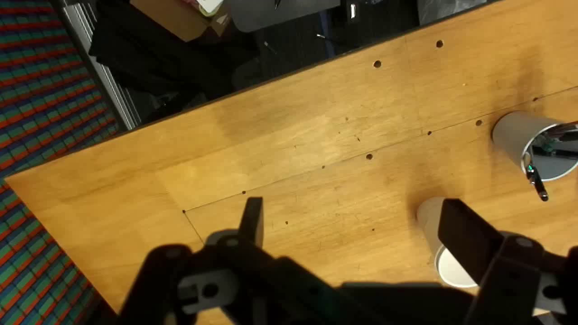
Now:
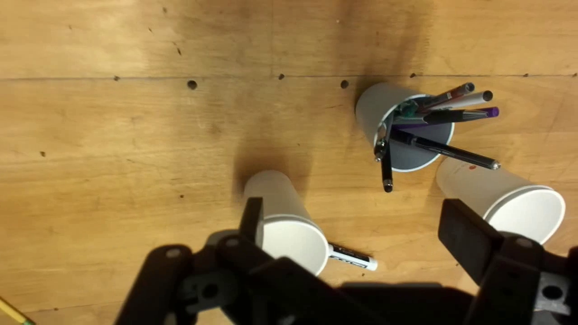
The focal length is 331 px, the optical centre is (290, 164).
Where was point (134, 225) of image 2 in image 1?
[344, 256]
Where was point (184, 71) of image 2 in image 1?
[363, 150]
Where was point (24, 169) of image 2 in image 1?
[277, 234]
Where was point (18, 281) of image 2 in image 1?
hidden
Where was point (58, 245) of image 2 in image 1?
hidden
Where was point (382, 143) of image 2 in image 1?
[531, 170]
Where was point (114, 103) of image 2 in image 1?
[323, 181]
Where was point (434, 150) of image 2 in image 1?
[574, 158]
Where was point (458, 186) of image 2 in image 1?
out of view
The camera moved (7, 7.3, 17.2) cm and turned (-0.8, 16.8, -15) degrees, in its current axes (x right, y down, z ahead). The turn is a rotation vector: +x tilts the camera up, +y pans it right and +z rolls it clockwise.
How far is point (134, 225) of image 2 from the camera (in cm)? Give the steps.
Match in image 1: (344, 256)
Lens distortion: small
Corrected for the turn = (344, 256) rotated by (0.8, -16.8, 15) degrees = (222, 250)
Parallax in x = 222 - 134 = 88 px
Pixels from centre = 222 - 290 = -68 px
Depth = (focal length * move right - pixels from centre * move ahead) / parallax = (331 * 7 - (-68) * 17.2) / 88 = (2317 - (-1169.6)) / 88 = 3486.6 / 88 = 39.6 cm
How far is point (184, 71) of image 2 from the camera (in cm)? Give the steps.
Match in image 1: (363, 150)
Lens distortion: small
Corrected for the turn = (363, 150) rotated by (0.8, -16.8, 15) degrees = (268, 152)
Parallax in x = 268 - 184 = 84 px
Pixels from centre = 268 - 290 = -22 px
Depth = (focal length * move right - pixels from centre * move ahead) / parallax = (331 * 7 - (-22) * 17.2) / 84 = (2317 - (-378.4)) / 84 = 2695.4 / 84 = 32.1 cm
